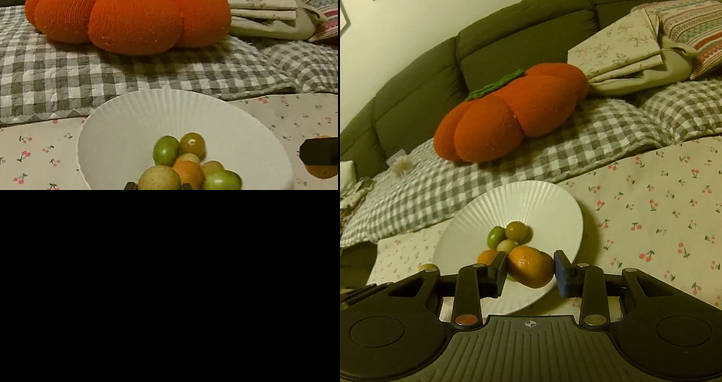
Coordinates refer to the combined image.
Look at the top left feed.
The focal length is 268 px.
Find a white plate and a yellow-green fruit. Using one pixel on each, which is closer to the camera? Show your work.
White plate: pixel (127, 115), depth: about 29.5 cm
Yellow-green fruit: pixel (159, 186), depth: about 14.0 cm
Depths: 14.0 < 29.5
Answer: yellow-green fruit
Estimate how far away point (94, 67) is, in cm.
35.3
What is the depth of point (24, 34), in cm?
41.0
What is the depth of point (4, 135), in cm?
29.7
